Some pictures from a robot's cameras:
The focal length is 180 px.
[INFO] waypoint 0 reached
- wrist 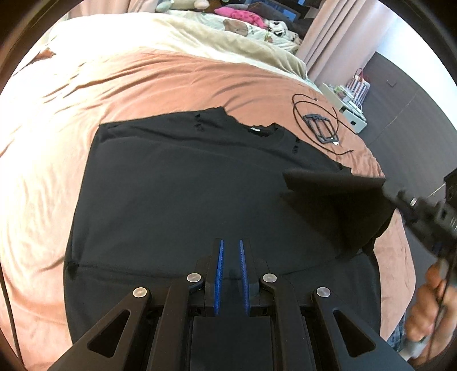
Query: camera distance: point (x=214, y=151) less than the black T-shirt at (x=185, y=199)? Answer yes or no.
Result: No
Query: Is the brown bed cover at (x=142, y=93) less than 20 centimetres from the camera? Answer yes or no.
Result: No
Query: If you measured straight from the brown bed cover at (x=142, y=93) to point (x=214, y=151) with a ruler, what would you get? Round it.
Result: Approximately 24 centimetres.
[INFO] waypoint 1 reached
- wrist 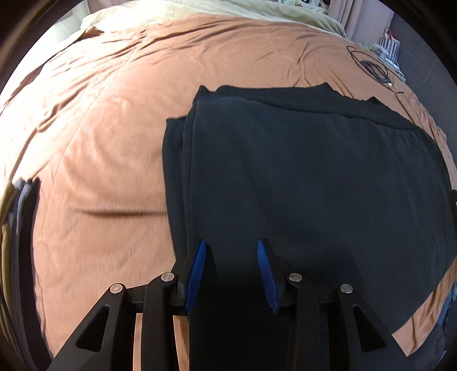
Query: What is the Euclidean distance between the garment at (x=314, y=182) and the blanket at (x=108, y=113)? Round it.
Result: I get 29 centimetres.
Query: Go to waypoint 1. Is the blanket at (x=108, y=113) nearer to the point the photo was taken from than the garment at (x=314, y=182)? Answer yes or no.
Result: No
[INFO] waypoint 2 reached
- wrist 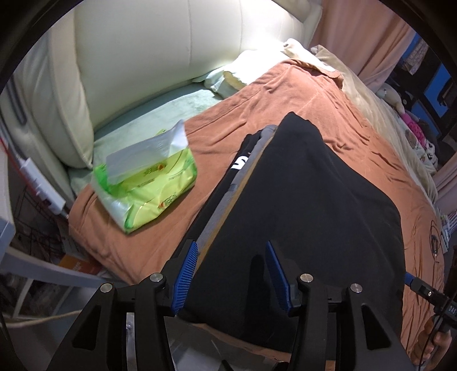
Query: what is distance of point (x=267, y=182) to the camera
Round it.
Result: The depth is 18 centimetres.
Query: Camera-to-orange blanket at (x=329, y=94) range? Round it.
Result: Estimated at 50 centimetres.
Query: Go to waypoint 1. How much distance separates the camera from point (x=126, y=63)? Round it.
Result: 29 centimetres, roughly.
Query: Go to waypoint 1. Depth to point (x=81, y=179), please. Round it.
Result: It's 15 centimetres away.
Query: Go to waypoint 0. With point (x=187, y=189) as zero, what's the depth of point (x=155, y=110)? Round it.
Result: Approximately 7 centimetres.
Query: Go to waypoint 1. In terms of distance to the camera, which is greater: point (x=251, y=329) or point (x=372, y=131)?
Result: Point (x=372, y=131) is more distant.
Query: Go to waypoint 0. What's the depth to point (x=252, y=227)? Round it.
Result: Estimated at 24 centimetres.
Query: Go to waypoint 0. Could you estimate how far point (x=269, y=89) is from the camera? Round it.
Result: 47 centimetres from the camera.
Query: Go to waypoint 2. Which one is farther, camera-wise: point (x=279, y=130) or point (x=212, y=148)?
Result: Point (x=212, y=148) is farther.
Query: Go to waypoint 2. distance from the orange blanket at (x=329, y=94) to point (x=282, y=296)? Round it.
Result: About 71 centimetres apart.
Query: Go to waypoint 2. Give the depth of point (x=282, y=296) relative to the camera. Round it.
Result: I'd say 7 centimetres.
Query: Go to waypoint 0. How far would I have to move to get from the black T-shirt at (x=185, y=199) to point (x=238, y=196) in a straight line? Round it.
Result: It's about 8 centimetres.
